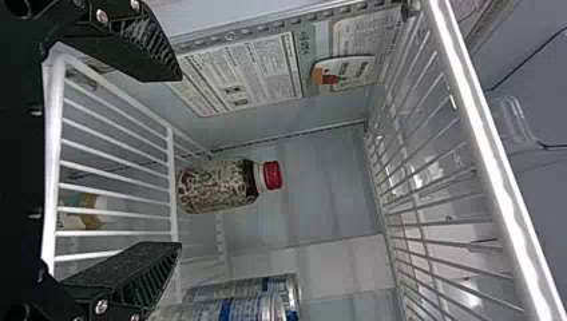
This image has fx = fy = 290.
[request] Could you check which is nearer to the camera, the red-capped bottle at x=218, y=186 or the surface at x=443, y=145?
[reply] the surface at x=443, y=145
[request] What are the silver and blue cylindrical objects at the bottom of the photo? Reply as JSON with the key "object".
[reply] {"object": "cans"}
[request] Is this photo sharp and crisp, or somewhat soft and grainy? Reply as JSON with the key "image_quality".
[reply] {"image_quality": "somewhat soft and grainy"}
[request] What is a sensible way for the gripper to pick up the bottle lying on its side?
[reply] Grip it gently around its body
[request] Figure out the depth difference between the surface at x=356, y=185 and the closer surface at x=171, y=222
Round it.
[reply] 6 in
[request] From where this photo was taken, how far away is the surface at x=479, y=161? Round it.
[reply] 6 in
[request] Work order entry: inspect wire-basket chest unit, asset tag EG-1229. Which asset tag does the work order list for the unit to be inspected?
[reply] EG-1229
